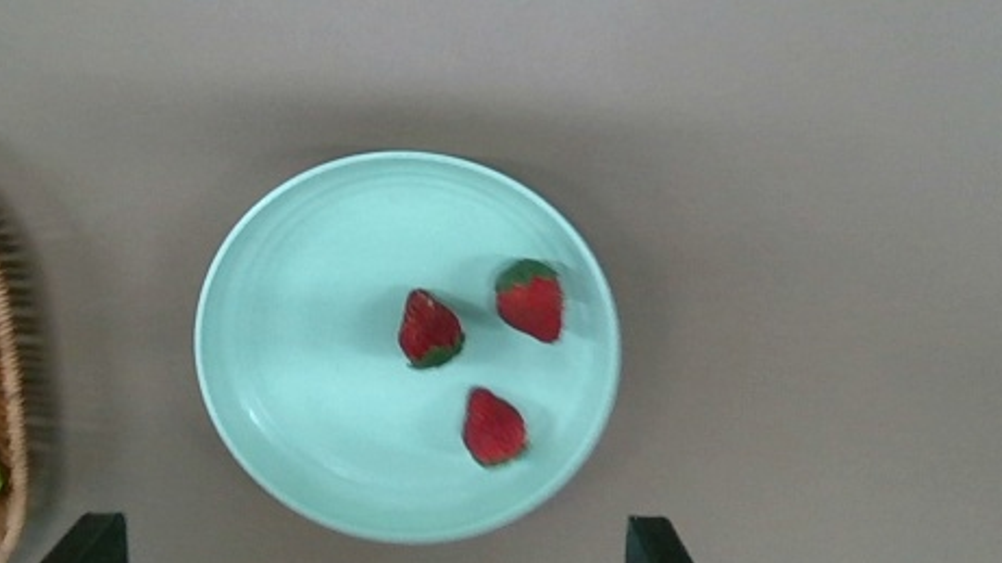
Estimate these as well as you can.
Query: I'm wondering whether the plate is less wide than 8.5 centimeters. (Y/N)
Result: N
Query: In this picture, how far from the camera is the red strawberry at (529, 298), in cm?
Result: 38.5 centimeters
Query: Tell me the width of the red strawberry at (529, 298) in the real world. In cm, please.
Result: 3.0 centimeters
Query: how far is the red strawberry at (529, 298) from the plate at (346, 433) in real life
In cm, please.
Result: 12.1 centimeters
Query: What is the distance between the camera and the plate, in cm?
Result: 42.7 centimeters
